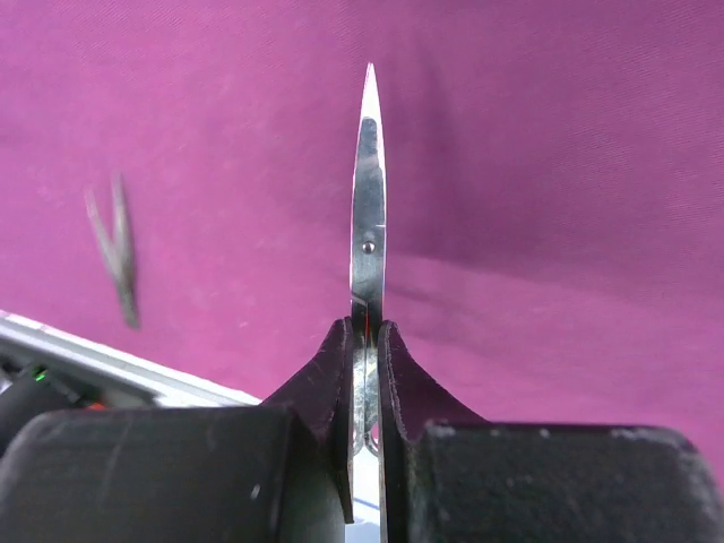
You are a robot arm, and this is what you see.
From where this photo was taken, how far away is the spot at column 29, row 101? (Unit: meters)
0.191 m or so.
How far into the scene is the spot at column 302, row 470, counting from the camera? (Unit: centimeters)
4.5 cm, roughly.
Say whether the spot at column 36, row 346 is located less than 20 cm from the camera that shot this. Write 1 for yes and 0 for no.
0
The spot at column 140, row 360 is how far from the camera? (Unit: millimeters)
The depth is 319 mm.
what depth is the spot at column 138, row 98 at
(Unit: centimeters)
About 16.9 cm from the camera.
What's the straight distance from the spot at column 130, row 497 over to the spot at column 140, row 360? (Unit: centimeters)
Somewhere around 32.9 cm.
